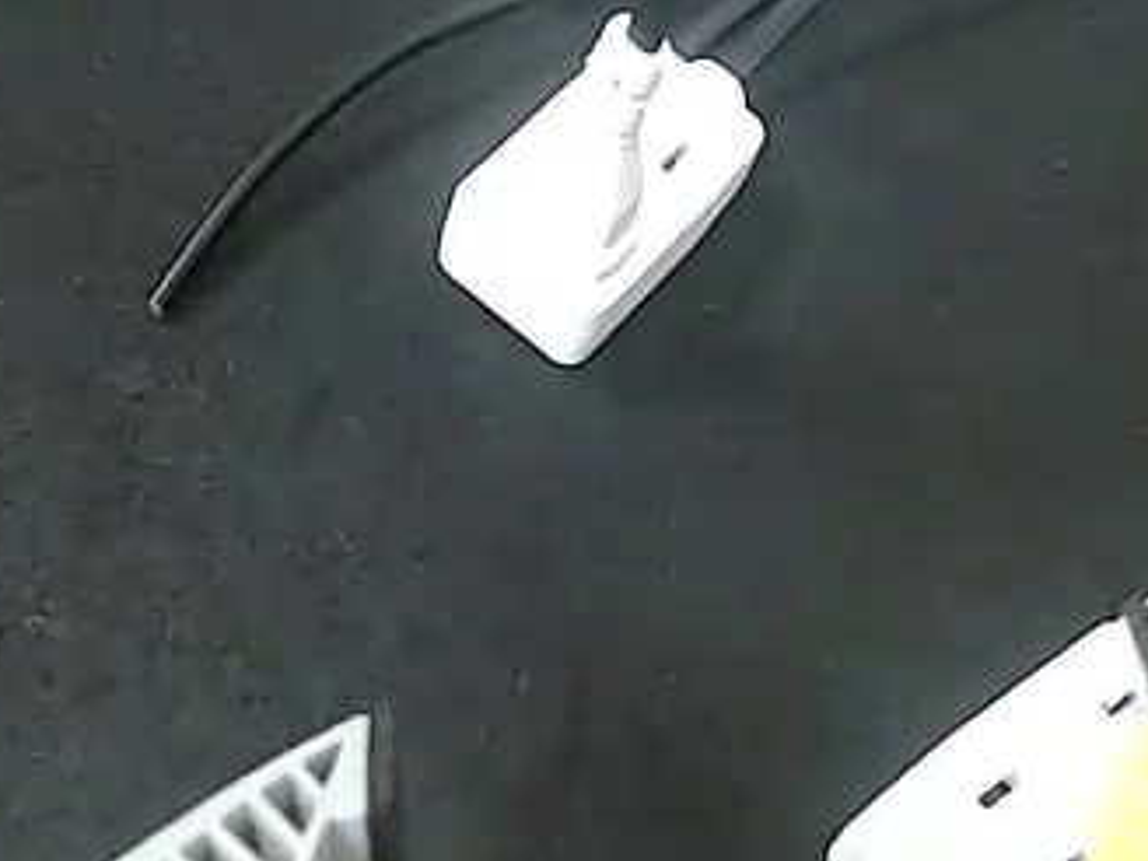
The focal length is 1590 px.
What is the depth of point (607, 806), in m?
0.215
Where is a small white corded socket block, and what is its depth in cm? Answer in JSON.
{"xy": [614, 183], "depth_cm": 22.6}
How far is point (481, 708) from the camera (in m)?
0.221
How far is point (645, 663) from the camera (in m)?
0.224
